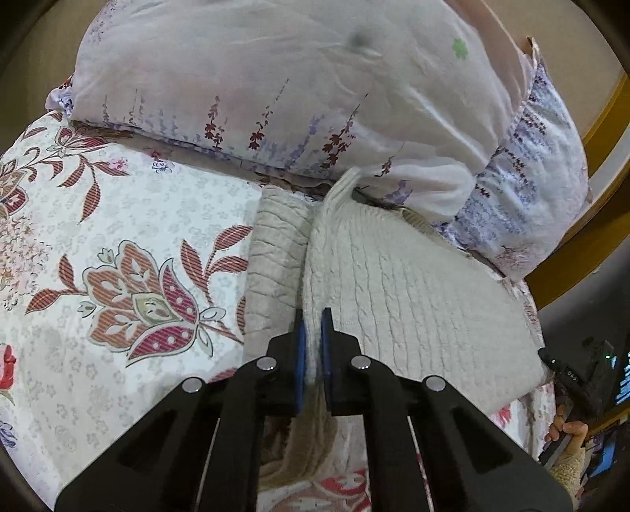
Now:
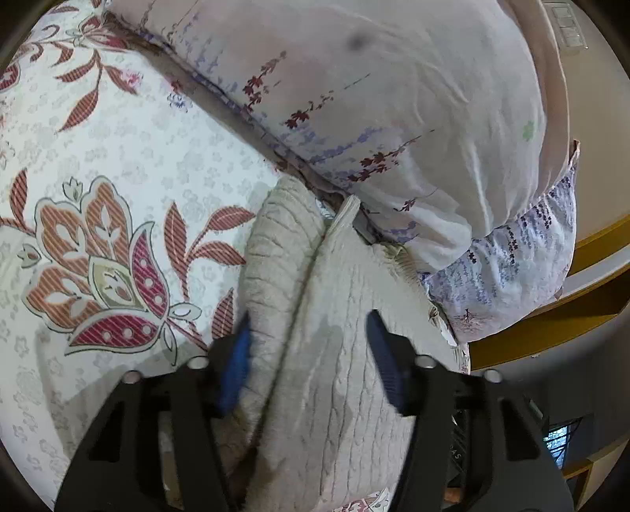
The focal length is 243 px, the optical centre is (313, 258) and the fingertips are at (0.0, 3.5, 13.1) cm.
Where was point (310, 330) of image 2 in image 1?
[313, 307]
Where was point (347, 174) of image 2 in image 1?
[319, 164]
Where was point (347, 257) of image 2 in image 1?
[347, 234]
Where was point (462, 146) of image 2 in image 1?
[400, 94]
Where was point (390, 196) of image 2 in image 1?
[366, 166]
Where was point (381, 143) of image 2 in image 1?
[330, 126]
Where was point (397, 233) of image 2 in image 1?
[392, 196]
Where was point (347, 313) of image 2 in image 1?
[360, 283]
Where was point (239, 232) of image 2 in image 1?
[242, 244]
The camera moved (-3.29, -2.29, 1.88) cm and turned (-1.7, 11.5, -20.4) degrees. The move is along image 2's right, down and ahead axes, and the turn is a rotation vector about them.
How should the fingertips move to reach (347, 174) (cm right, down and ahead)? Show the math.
Match in image 1: (319, 164)
Lens distortion: small
Corrected for the turn = (319, 164) rotated by (1.7, -11.5, 20.4) degrees = (305, 155)
Disparity in x = 305 - 347 = -42 px
Pixels from centre = 305 - 313 = -8 px
Depth = (focal length * move right - pixels from centre * move ahead) / disparity = (243 * (-3.29) - (-8) * 1.88) / (-42) = (-799.47 - (-15.04)) / (-42) = -784.43 / (-42) = 18.7 cm
Right of the camera ~ 2.8 cm
Down from the camera ~ -6.7 cm
Offset = (right, down, depth) - fingertips = (2.8, -6.7, 18.7) - (0.0, 3.5, 13.1) = (2.8, -10.2, 5.6) cm
Would the fingertips close on that exact spot? no
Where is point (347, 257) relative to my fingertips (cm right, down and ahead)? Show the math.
Match in image 1: (347, 234)
Lens distortion: small
Corrected for the turn = (347, 234) rotated by (1.7, -11.5, 20.4) degrees = (306, 232)
Disparity in x = 306 - 347 = -41 px
Pixels from centre = 306 - 313 = -7 px
Depth = (focal length * move right - pixels from centre * move ahead) / disparity = (243 * (-3.29) - (-7) * 1.88) / (-41) = (-799.47 - (-13.16)) / (-41) = -786.31 / (-41) = 19.2 cm
Right of the camera = (x - centre x) * depth / focal length = (347 - 313) * 19.2 / 243 = 2.7 cm
Down from the camera = (y - centre y) * depth / focal length = (257 - 258) * 19.2 / 243 = -0.1 cm
Offset = (right, down, depth) - fingertips = (2.7, -0.1, 19.2) - (0.0, 3.5, 13.1) = (2.7, -3.6, 6.1) cm
Would the fingertips close on that exact spot? no
